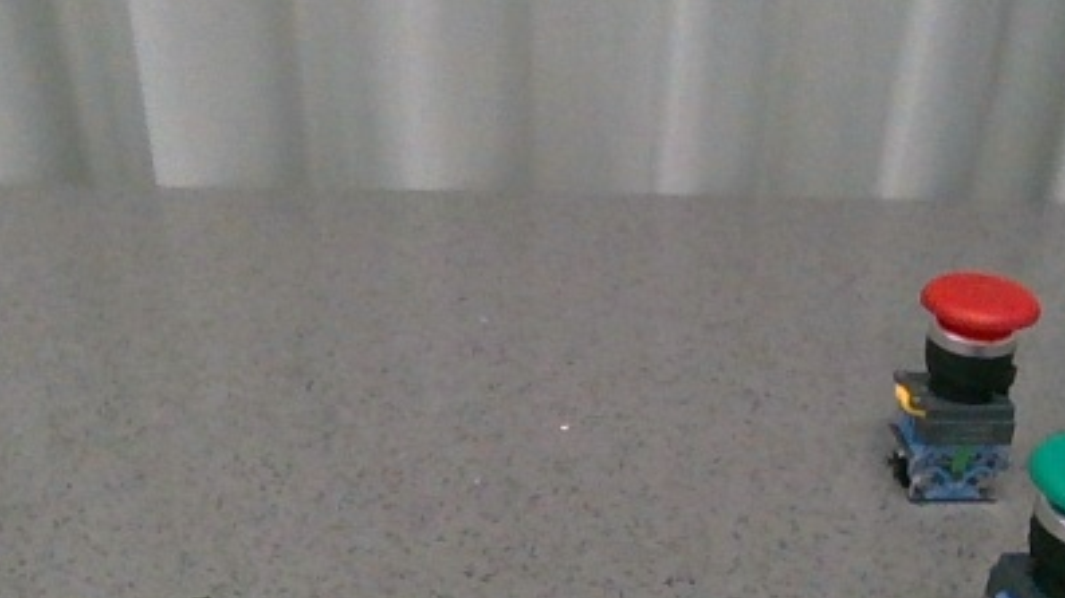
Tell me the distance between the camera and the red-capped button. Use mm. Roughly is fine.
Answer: 353 mm.
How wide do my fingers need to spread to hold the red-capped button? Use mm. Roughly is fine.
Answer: 37 mm.
